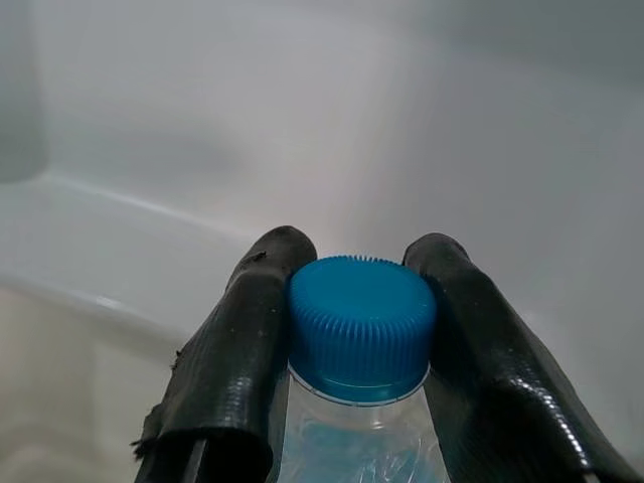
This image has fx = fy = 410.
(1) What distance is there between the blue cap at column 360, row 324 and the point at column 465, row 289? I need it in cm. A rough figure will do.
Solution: 2 cm
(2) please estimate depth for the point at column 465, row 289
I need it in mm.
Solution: 71 mm
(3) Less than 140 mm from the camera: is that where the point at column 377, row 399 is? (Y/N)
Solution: Y
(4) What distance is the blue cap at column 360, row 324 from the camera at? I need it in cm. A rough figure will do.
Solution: 7 cm
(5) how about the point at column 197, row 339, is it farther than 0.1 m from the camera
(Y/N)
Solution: N
